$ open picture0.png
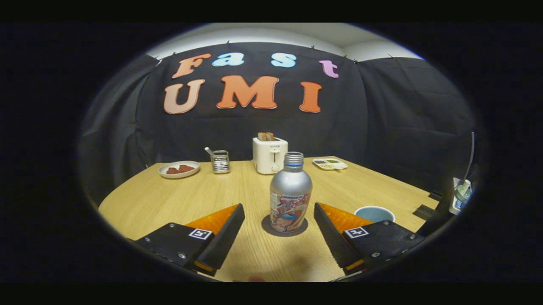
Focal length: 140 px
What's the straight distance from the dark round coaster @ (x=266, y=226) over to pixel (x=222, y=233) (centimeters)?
Going straight from the dark round coaster @ (x=266, y=226) to pixel (x=222, y=233) covers 18.9 centimetres.
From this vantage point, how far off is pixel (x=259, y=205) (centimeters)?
The image puts pixel (x=259, y=205) at a depth of 32.0 centimetres.
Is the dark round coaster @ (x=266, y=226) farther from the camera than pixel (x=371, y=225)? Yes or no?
yes
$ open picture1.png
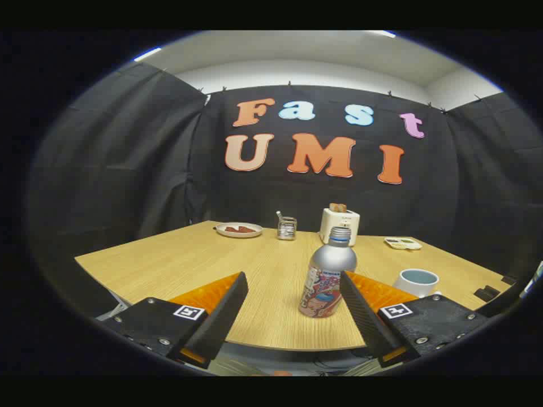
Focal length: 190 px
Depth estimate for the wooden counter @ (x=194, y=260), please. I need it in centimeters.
The image puts the wooden counter @ (x=194, y=260) at a depth of 45.5 centimetres.
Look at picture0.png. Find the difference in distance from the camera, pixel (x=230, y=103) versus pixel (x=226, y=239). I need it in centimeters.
Depth-wise, pixel (x=230, y=103) exceeds pixel (x=226, y=239) by 55.7 centimetres.
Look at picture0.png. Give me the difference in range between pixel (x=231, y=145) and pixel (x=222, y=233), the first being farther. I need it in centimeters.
The distance from the camera to pixel (x=231, y=145) minus the distance to pixel (x=222, y=233) comes out to 62.5 centimetres.
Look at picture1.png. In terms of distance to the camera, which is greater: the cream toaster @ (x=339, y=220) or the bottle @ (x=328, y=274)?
In terms of distance to the camera, between the cream toaster @ (x=339, y=220) and the bottle @ (x=328, y=274) the larger belongs to the cream toaster.
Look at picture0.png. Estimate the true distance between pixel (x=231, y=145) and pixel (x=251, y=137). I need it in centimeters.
A string stretched from pixel (x=231, y=145) to pixel (x=251, y=137) would measure 11.4 centimetres.
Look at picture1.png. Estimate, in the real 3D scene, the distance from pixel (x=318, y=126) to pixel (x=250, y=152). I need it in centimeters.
distance from pixel (x=318, y=126) to pixel (x=250, y=152) is roughly 36.8 centimetres
